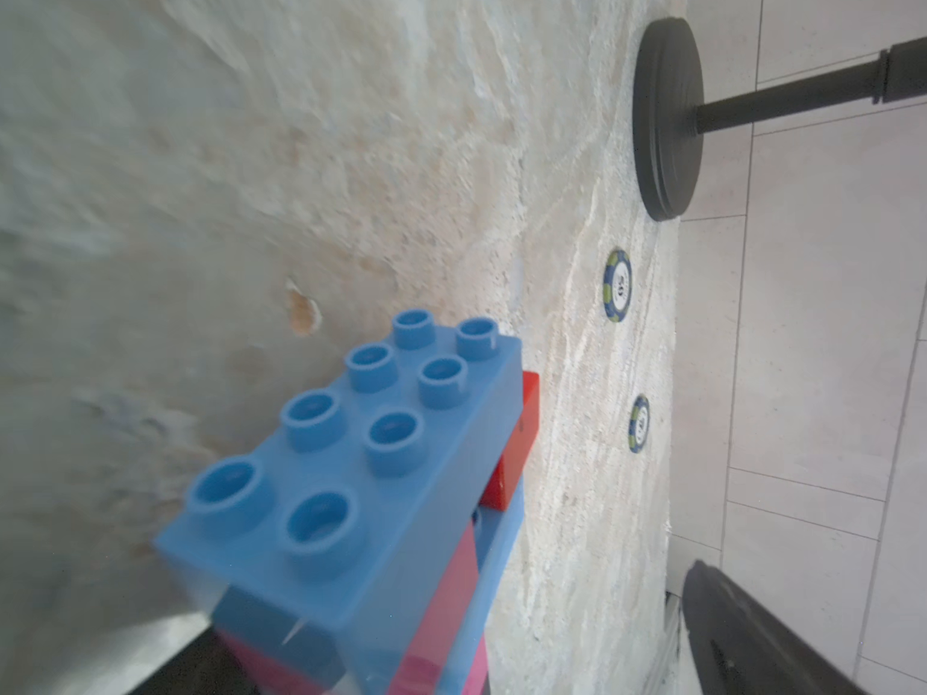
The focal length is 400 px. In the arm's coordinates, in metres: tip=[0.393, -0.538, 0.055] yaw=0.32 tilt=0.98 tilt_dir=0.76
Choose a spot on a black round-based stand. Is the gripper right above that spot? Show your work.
Black round-based stand: at (668, 79)
Going straight down, the gripper lands at: (400, 530)
Error right in the image: about 0.204 m
Error up in the image: about 0.189 m
Image right, in the arm's axes = (cos(yaw), sin(yaw)) = (cos(0.32), sin(0.32)) = (0.949, 0.315)
Image up, in the arm's axes = (-sin(yaw), cos(yaw)) = (-0.315, 0.949)
Move = error right * image right + error up * image up = 0.204 * (0.949, 0.315) + 0.189 * (-0.315, 0.949) = (0.134, 0.244) m
Goal = tip + move = (0.393, -0.538) + (0.134, 0.244) = (0.527, -0.294) m
Length of the move = sqrt(0.134^2 + 0.244^2) = 0.278 m
Lined up (within 0.02 m)? 0.278 >= 0.02, so no
